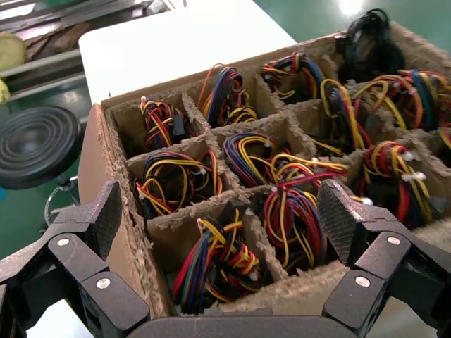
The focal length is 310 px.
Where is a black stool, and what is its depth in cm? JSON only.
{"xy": [29, 145], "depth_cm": 97.6}
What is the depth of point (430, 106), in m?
0.307
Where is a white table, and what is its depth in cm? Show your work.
Position in the image: (178, 42)
Edge pixels: (84, 70), (268, 15)
Size in the image = √((268 - 84)² + (70 - 15)²) = 192 px
Real size ≈ 58.1 cm
Distance = focal length × real size / size in the image = 310 × 58.1 / 192 = 93.8 cm
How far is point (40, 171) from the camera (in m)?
0.915
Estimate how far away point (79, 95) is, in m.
1.640
